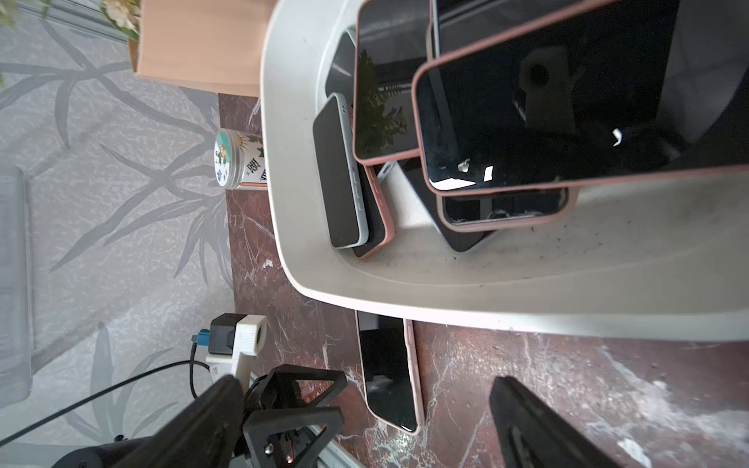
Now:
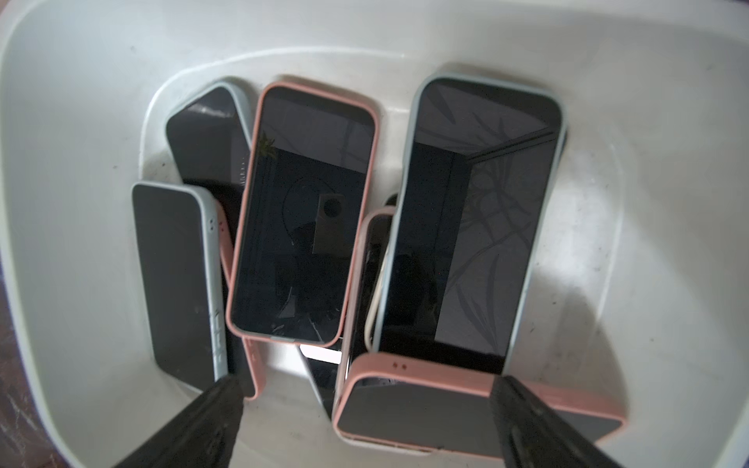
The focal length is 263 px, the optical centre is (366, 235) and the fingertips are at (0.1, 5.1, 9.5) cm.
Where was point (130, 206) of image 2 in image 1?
[312, 135]
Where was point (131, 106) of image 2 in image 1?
[309, 80]
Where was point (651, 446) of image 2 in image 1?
out of view
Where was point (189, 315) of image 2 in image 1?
[339, 181]
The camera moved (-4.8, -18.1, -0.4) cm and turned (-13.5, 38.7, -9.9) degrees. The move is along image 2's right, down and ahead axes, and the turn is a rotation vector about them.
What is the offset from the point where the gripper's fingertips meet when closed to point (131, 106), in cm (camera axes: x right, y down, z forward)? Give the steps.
Same point in image 1: (309, 80)
Lens distortion: small
Without the rotation = (309, 80) rotated by (13.5, -38.7, 9.9) degrees = (52, -194)
Parallax in y = -194 - 106 = -300 px
Pixels from centre = -194 - 235 = -429 px
Depth = (focal length * move down - pixels from centre * move ahead) / parallax = (263 * (-18.1) - (-429) * (-0.4)) / (-300) = (-4760.3 - 171.6) / (-300) = -4931.9 / (-300) = 16.4 cm
Right of the camera: about -14.7 cm
Down from the camera: about -7.6 cm
From the fingertips = (right, down, depth) - fingertips = (-14.7, -7.6, 16.4) - (0.1, 5.1, 9.5) = (-14.8, -12.7, 6.9) cm
Between the fingers? no
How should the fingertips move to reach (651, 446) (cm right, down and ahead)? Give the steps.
Same point in image 1: out of view, so can't triangulate
Depth by eye: about 12.7 cm
Right of the camera: about 13.8 cm
Down from the camera: about 9.5 cm
From the fingertips = (right, down, depth) - fingertips = (13.8, 9.5, 12.7) - (0.1, 5.1, 9.5) = (13.7, 4.4, 3.2) cm
Between the fingers? no
